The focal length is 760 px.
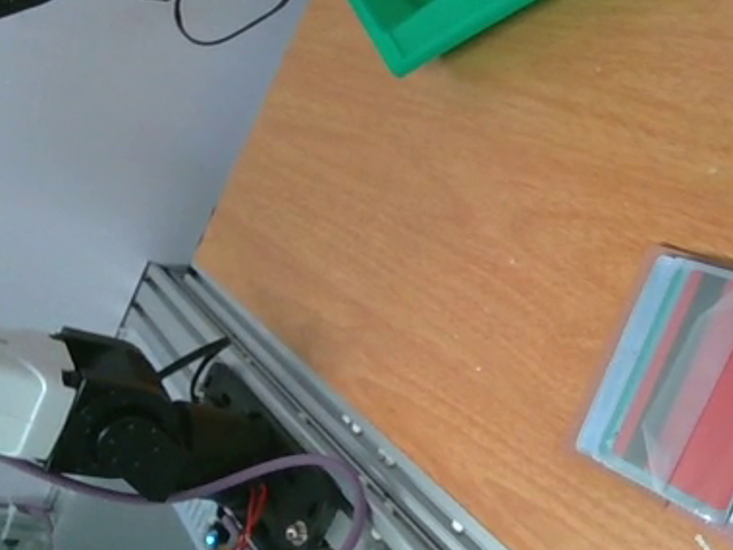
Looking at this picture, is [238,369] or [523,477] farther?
[238,369]

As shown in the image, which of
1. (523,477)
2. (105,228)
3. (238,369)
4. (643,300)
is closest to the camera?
(643,300)

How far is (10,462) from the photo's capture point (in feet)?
1.384

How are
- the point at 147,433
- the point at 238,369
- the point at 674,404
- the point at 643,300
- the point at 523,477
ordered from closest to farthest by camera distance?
the point at 674,404 → the point at 643,300 → the point at 523,477 → the point at 147,433 → the point at 238,369

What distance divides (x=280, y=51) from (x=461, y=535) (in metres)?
0.539

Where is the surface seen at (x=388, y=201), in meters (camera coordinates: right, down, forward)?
(0.015, -0.048, 0.511)

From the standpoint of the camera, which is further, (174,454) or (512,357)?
(174,454)

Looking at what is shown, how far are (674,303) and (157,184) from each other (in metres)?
0.562

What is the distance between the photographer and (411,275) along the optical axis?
47.1 cm

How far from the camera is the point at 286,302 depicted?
57.3cm

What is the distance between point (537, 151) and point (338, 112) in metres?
0.216

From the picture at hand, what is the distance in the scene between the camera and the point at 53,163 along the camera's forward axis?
70.4cm

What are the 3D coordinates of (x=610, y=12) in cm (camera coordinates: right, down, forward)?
(13.1, -14.0, 41.1)

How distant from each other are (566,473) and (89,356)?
0.281 meters

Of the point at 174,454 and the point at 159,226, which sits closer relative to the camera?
the point at 174,454

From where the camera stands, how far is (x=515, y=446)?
0.370 metres

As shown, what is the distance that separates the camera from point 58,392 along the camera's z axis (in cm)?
41.3

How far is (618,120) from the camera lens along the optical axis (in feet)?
1.260

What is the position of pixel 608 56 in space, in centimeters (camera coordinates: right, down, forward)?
(12.8, -11.4, 40.2)

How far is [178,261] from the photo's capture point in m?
0.795

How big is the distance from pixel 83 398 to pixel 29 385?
0.029 meters

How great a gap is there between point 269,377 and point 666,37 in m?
0.347

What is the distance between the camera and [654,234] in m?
0.347
